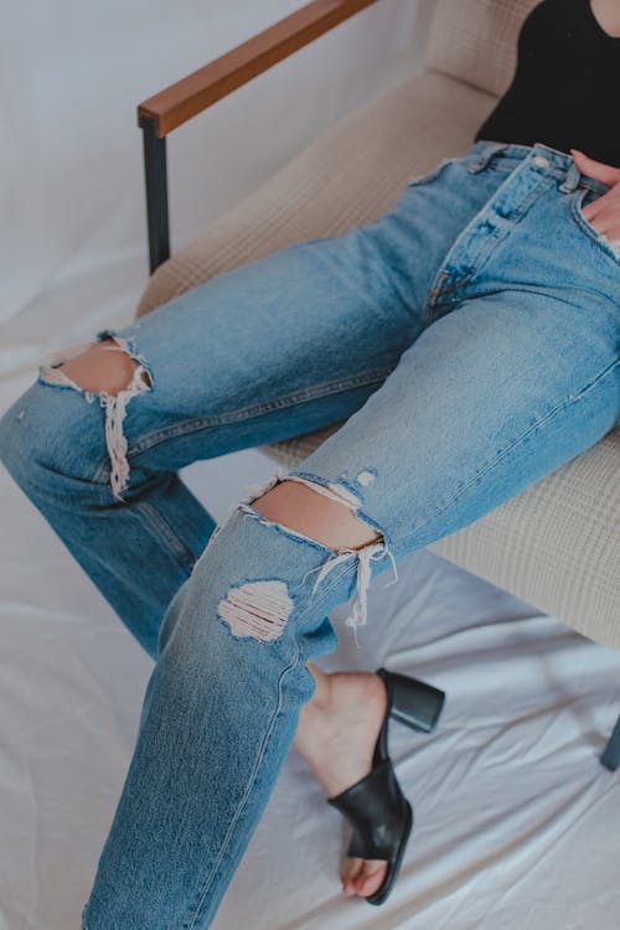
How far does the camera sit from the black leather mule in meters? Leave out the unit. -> 1.53
